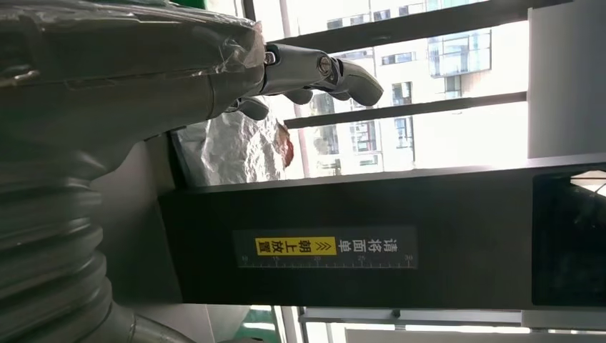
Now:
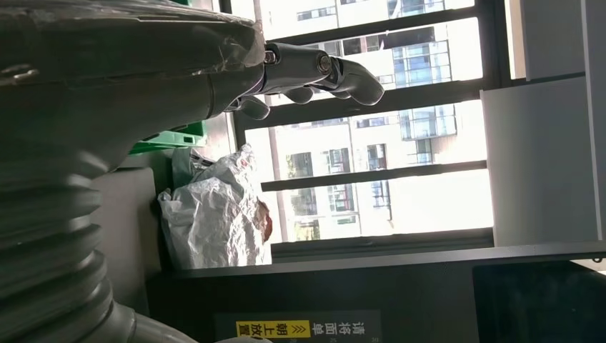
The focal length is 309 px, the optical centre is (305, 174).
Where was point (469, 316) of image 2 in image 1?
[523, 232]
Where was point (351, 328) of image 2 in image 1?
[382, 245]
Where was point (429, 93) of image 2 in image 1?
[467, 14]
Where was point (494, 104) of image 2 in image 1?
[542, 24]
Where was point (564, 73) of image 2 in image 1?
out of view
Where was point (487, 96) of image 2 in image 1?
[537, 15]
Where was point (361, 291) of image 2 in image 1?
[395, 205]
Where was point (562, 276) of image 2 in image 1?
out of view
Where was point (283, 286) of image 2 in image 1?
[306, 200]
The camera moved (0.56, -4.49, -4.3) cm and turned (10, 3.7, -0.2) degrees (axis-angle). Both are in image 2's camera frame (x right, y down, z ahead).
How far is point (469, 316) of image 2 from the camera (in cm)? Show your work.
Match in image 1: (523, 232)
Lens distortion: small
Without the rotation = (523, 232) rotated by (-10, -3.7, 0.2) degrees = (504, 287)
Shift in x = 504 − 469 = 35 px
Pixels from centre = 504 − 305 = 199 px
Depth = (focal length × move right − pixels from centre × move ahead) / shift = (309 × 0.56 − 199 × (-4.3)) / 35 = (173.04 − (-855.7)) / 35 = 1028.74 / 35 = 29.4 cm
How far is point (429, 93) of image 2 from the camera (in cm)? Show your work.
Match in image 1: (467, 14)
Lens distortion: small
Without the rotation = (467, 14) rotated by (-10, -3.7, 0.2) degrees = (433, 81)
Shift in y = 81 − 93 = -12 px
Pixels from centre = 81 − 174 = -93 px
Depth = (focal length × move down − pixels from centre × move ahead) / shift = (309 × (-4.49) − (-93) × (-4.3)) / (-12) = (-1387.41 − 399.9) / (-12) = -1787.31 / (-12) = 148.9 cm
